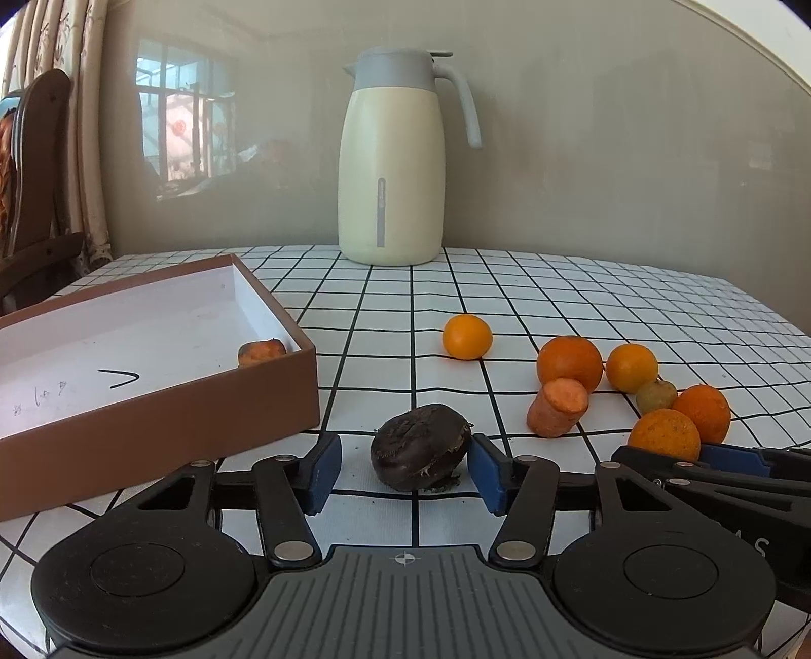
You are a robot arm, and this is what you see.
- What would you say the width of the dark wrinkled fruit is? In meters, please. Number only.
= 0.043
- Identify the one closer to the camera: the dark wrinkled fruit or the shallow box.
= dark wrinkled fruit
